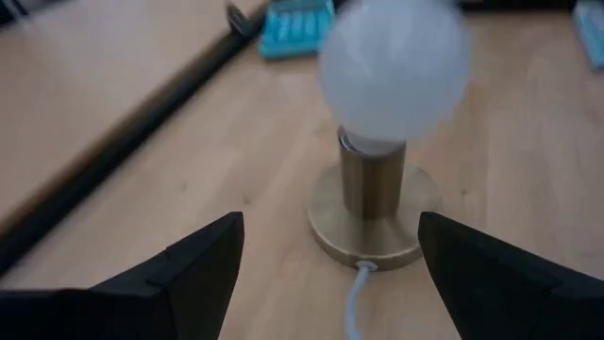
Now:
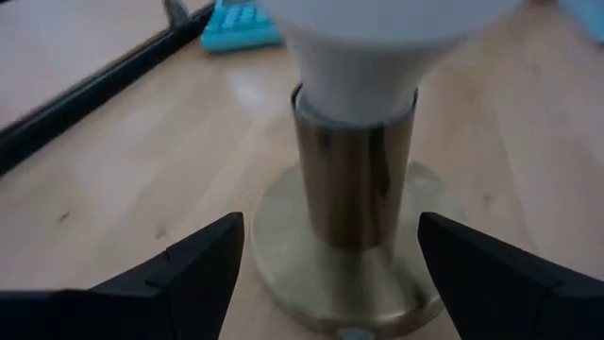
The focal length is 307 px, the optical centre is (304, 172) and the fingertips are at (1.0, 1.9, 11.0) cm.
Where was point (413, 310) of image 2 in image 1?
[402, 254]
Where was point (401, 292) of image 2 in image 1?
[396, 244]
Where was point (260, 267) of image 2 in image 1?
[314, 226]
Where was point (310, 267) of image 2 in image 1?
[343, 228]
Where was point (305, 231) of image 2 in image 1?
[342, 207]
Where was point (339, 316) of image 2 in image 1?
[358, 254]
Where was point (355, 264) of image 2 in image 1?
[369, 227]
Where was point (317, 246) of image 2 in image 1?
[347, 217]
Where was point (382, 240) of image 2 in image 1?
[387, 215]
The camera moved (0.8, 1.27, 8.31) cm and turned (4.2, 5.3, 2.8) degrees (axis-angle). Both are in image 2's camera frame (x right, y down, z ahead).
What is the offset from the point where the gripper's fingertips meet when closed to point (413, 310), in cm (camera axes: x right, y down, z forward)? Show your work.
Match in image 1: (402, 254)
Lens distortion: small
With the camera's turn undone = (402, 254) rotated by (-4.2, -5.3, -2.8) degrees = (378, 272)
Parallax in y = 272 - 310 = -38 px
Pixels from centre = 272 - 172 = 100 px
Depth = (focal length × move down - pixels from centre × move ahead) / parallax = (307 × 1.27 - 100 × 8.31) / (-38) = (389.89 - 831) / (-38) = -441.11 / (-38) = 11.6 cm
Right of the camera = (x - centre x) × depth / focal length = (413 - 304) × 11.6 / 307 = 4.1 cm
Down from the camera = (y - centre y) × depth / focal length = (310 - 172) × 11.6 / 307 = 5.2 cm
Offset = (right, down, depth) - fingertips = (4.1, 5.2, 11.6) - (1.0, 1.9, 11.0) = (3.1, 3.3, 0.6) cm
Between the fingers? no
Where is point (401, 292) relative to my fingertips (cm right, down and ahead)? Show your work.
Match in image 1: (396, 244)
Lens distortion: small
With the camera's turn undone = (396, 244) rotated by (-4.2, -5.3, -2.8) degrees = (371, 262)
Parallax in x = 371 - 401 = -30 px
Pixels from centre = 371 - 304 = 67 px
Depth = (focal length × move right - pixels from centre × move ahead) / parallax = (307 × 0.8 - 67 × 8.31) / (-30) = (245.6 - 556.77) / (-30) = -311.17 / (-30) = 10.4 cm
Right of the camera = (x - centre x) × depth / focal length = (401 - 304) × 10.4 / 307 = 3.3 cm
Down from the camera = (y - centre y) × depth / focal length = (292 - 172) × 10.4 / 307 = 4.1 cm
Offset = (right, down, depth) - fingertips = (3.3, 4.1, 10.4) - (1.0, 1.9, 11.0) = (2.3, 2.2, -0.6) cm
Between the fingers? no
